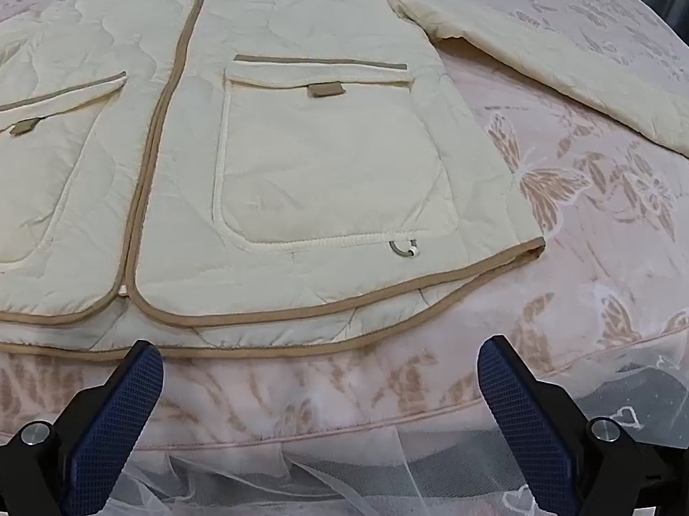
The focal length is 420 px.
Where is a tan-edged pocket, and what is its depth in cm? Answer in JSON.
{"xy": [328, 156], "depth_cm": 28.2}
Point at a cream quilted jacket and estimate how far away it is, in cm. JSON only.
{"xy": [249, 160], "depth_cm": 27.9}
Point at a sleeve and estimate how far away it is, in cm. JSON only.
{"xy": [543, 56], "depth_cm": 41.7}
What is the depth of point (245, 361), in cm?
23.0
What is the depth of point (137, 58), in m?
0.373
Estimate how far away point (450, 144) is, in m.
0.301
